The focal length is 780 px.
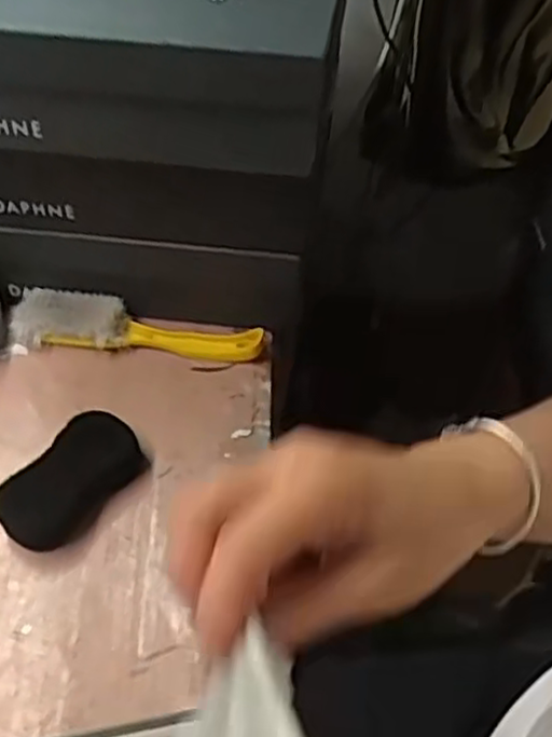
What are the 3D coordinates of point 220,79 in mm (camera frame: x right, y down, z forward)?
(-37, -187, 532)

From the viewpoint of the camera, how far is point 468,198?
1.09m

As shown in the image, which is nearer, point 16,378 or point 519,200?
point 16,378

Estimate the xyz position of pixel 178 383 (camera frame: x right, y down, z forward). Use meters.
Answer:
(-0.090, 0.015, 0.715)

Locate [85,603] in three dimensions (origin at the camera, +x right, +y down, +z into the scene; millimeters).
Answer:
(-142, 176, 565)

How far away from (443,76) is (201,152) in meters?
0.65

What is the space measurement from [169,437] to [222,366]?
0.09m

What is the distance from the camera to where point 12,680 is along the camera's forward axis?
52.5cm

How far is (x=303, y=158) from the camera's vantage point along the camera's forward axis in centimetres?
57.7

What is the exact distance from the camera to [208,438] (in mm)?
672

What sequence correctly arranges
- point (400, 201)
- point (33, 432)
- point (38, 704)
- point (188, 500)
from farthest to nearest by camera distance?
1. point (400, 201)
2. point (33, 432)
3. point (38, 704)
4. point (188, 500)

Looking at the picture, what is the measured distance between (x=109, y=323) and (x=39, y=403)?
96 mm

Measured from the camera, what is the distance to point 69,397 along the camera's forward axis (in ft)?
2.30

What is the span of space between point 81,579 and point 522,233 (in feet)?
2.66

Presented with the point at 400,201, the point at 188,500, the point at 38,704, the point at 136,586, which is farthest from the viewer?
the point at 400,201

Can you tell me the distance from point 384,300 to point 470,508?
0.89 m

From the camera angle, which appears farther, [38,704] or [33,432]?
[33,432]

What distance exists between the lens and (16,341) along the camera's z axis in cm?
72.6

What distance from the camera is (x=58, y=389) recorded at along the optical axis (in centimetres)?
70.9

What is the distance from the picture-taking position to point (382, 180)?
41.49 inches

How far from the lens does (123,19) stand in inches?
23.70

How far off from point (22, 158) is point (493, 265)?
29.42 inches

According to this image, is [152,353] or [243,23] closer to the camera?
[243,23]
